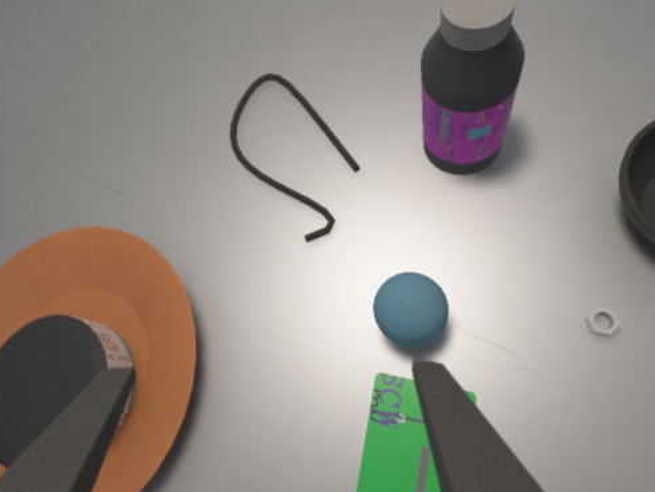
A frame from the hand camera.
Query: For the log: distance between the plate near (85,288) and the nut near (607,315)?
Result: about 12.6in
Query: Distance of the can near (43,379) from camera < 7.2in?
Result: no
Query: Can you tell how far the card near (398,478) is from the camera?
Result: about 9.5in
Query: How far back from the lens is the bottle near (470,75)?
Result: about 8.3in
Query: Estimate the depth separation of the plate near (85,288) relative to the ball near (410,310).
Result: about 3.3in
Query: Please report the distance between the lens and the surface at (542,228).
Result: about 10.6in
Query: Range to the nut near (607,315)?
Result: about 9.6in
